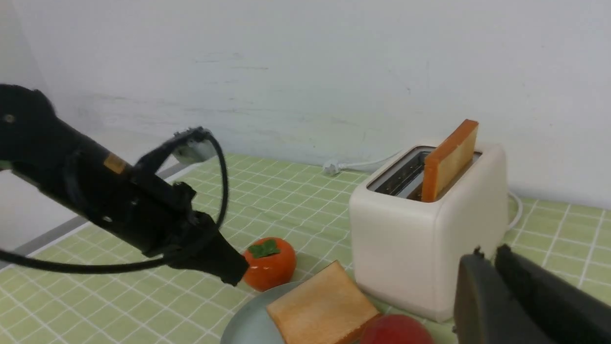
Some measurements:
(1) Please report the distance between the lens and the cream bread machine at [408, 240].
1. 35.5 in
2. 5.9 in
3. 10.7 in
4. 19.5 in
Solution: 4
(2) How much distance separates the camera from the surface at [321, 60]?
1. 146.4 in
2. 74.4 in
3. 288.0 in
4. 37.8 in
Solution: 4
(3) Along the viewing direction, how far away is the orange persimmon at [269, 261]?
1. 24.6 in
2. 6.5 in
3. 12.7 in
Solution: 1
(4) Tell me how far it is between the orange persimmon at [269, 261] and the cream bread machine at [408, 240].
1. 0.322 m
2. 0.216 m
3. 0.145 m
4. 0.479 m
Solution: 2
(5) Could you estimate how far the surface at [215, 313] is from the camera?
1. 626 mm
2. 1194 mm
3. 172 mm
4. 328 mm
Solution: 1
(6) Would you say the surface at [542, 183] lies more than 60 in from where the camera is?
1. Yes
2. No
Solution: 2
